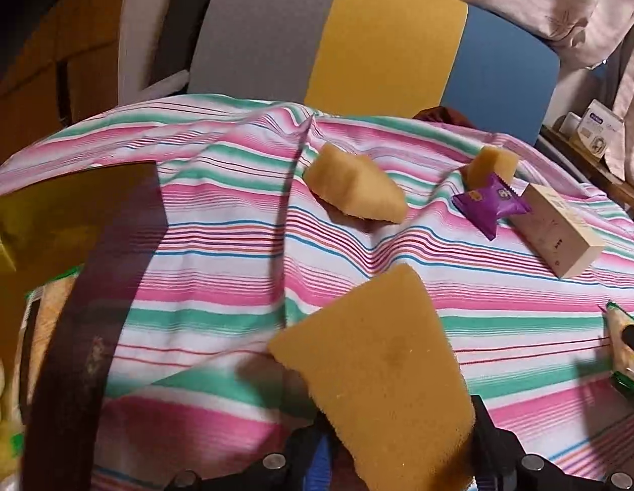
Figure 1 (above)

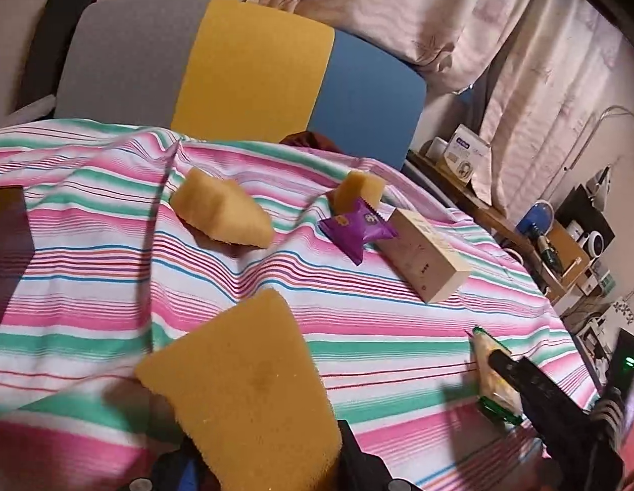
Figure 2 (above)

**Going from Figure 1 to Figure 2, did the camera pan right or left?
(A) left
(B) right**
B

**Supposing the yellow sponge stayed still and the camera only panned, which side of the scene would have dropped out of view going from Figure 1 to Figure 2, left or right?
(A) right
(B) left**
B

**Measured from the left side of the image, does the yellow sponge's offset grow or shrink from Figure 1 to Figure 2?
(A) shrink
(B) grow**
A

